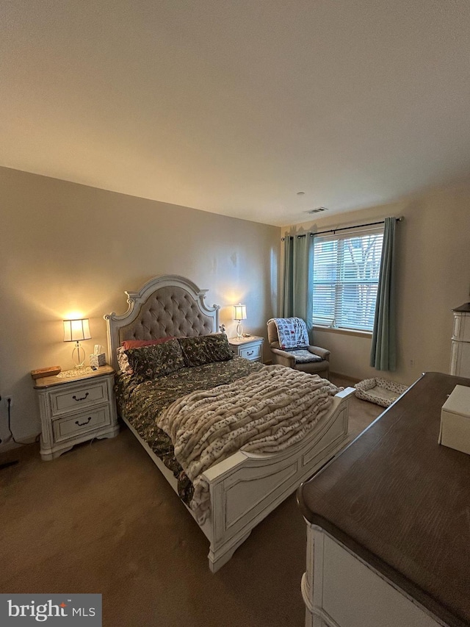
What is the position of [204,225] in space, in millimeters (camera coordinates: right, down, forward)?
(-433, -1253, 3646)

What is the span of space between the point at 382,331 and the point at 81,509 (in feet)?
11.9

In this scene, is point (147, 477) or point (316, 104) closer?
point (316, 104)

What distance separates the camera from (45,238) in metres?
2.46

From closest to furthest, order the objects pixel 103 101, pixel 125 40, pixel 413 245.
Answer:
pixel 125 40 < pixel 103 101 < pixel 413 245

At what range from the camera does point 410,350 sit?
11.1ft

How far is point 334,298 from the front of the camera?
415cm

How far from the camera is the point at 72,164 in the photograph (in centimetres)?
223

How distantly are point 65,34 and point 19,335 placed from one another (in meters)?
2.28

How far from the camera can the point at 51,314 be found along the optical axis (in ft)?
8.32

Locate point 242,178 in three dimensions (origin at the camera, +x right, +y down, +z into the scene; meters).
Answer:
(0.08, -1.34, 2.55)

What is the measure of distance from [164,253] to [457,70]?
2.88m

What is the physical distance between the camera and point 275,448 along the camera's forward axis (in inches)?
61.7

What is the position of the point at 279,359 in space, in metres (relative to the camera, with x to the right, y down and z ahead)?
(0.65, 0.68, 3.75)

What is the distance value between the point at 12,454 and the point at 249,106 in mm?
3376

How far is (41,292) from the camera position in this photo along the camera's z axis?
248 centimetres

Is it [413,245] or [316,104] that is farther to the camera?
[413,245]

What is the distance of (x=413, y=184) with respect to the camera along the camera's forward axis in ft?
9.17

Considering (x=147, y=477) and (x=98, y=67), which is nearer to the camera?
(x=98, y=67)

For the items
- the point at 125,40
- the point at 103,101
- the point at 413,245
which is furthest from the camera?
the point at 413,245

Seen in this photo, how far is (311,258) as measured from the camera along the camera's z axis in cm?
423

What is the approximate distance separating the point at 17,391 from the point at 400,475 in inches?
119

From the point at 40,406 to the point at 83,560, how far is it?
1.29 m
